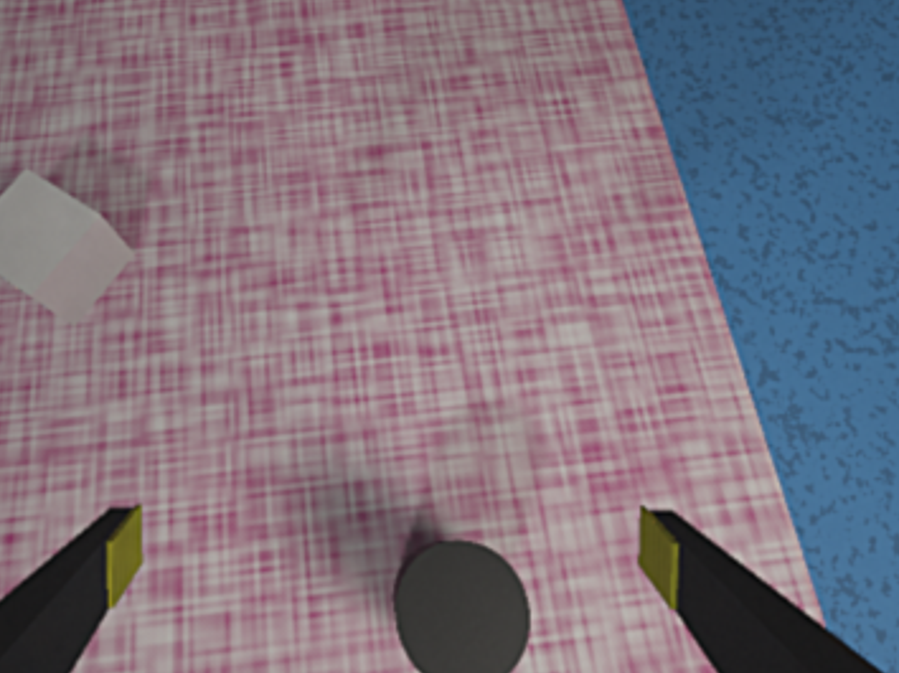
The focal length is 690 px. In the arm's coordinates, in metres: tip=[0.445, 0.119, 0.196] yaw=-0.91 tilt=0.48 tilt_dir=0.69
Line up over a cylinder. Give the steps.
Cylinder: pixel (460, 615)
Going straight down, the gripper lands at: (388, 539)
Gap right in the picture ≈ 0.021 m
Gap up in the picture ≈ -0.022 m
Picture right, in the arm's axes = (cos(yaw), sin(yaw)) = (cos(-0.91), sin(-0.91)) = (0.614, -0.790)
Picture up, in the arm's axes = (-sin(yaw), cos(yaw)) = (0.790, 0.614)
Move = gap right × picture right + gap up × picture up = 0.021 × (0.614, -0.790) + (-0.022) × (0.790, 0.614) = (-0.004, -0.030) m
Goal = tip + move = (0.445, 0.119) + (-0.004, -0.030) = (0.441, 0.089) m
Length of the move = √((-0.004)² + (-0.030)²) = 0.030 m
Lined up before moving (within 0.02 m)? 0.030 ≥ 0.02, so no
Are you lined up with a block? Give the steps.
Block: pixel (46, 247)
Going straight down, the gripper lands at: (388, 539)
Gap right in the picture ≈ -0.142 m
Gap up in the picture ≈ 0.112 m
Picture right, in the arm's axes = (cos(yaw), sin(yaw)) = (cos(-0.91), sin(-0.91)) = (0.614, -0.790)
Picture up, in the arm's axes = (-sin(yaw), cos(yaw)) = (0.790, 0.614)
Move = gap right × picture right + gap up × picture up = -0.142 × (0.614, -0.790) + 0.112 × (0.790, 0.614) = (0.001, 0.181) m
Goal = tip + move = (0.445, 0.119) + (0.001, 0.181) = (0.446, 0.300) m
Length of the move = √(0.001² + 0.181²) = 0.181 m
Lined up (within 0.02 m)? 0.181 ≥ 0.02, so no
